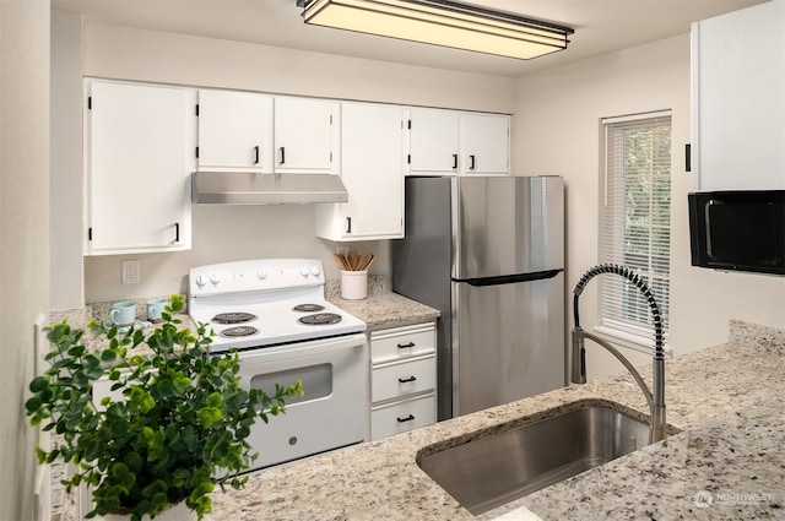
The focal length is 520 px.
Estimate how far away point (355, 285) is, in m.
3.46
